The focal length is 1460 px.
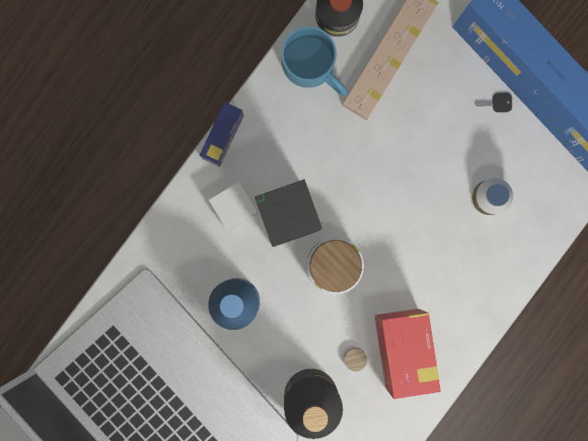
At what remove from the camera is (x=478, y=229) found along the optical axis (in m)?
2.077

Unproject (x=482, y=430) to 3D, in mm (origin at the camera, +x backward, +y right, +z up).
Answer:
(-2813, 363, -403)

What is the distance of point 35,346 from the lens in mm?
2811

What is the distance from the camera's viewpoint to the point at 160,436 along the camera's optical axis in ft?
6.741

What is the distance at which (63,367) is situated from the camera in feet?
6.746

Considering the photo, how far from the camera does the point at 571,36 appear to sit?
2.832 meters

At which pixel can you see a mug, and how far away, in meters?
(310,59), 2.077 meters

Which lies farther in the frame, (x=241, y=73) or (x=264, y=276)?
(x=241, y=73)

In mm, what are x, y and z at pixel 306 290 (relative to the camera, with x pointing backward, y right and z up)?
(-2073, 18, -100)

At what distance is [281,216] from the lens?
1.880m

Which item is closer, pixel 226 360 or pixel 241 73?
pixel 226 360

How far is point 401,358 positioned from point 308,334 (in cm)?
19.9

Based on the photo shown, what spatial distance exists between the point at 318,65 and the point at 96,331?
0.488m

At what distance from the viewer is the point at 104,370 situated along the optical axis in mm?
2055

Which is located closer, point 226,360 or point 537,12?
point 226,360

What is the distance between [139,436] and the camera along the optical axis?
2.054 meters

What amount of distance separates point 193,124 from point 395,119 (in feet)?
2.684

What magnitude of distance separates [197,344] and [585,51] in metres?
1.156
